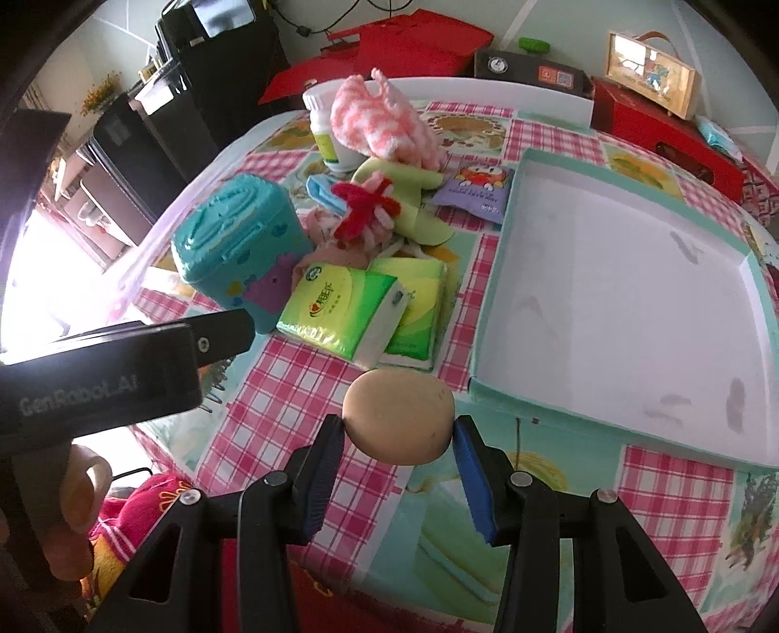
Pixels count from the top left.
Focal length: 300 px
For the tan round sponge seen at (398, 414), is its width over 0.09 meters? No.
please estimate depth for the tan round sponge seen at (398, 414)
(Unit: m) Approx. 0.108 meters.
